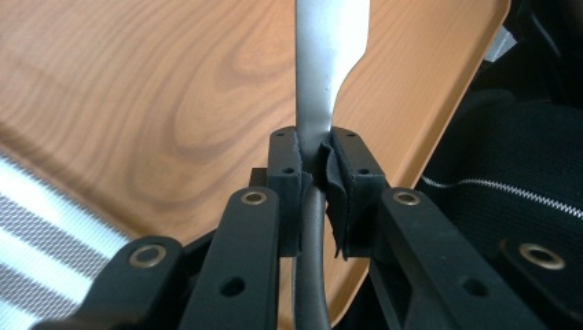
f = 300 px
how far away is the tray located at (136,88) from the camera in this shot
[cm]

approximately 15.2 cm

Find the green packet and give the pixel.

not in frame

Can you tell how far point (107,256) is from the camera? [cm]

approximately 14.5 cm

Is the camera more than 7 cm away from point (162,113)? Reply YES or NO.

YES

